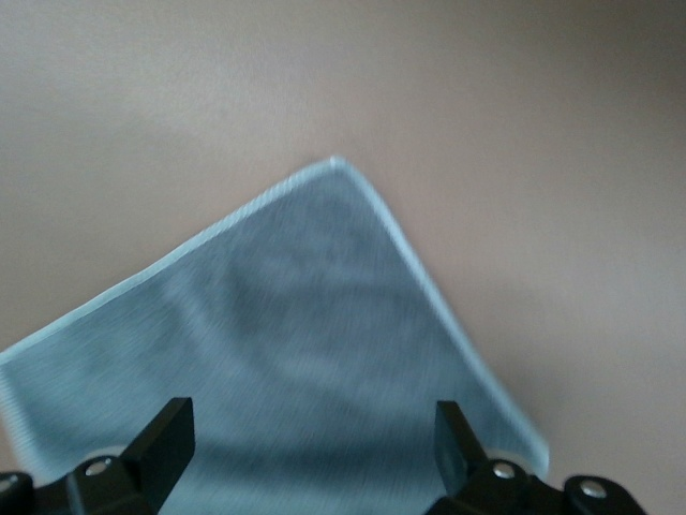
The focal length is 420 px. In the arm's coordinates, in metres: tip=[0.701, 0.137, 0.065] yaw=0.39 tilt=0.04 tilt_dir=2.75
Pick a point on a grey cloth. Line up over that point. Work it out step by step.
Grey cloth: at (311, 338)
Where the gripper would land: (328, 356)
Error right in the picture ≈ -0.010 m
Error up in the picture ≈ 0.010 m
Picture right, in the arm's axes = (cos(yaw), sin(yaw)) = (cos(0.39), sin(0.39)) = (0.925, 0.380)
Picture up, in the arm's axes = (-sin(yaw), cos(yaw)) = (-0.380, 0.925)
Move = error right × picture right + error up × picture up = -0.010 × (0.925, 0.380) + 0.010 × (-0.380, 0.925) = (-0.013, 0.005) m
New position = tip + move = (0.701, 0.137) + (-0.013, 0.005) = (0.688, 0.142) m
Length of the move = √((-0.013)² + 0.005²) = 0.014 m
Already lined up (within 0.02 m)? 0.014 < 0.02, so yes
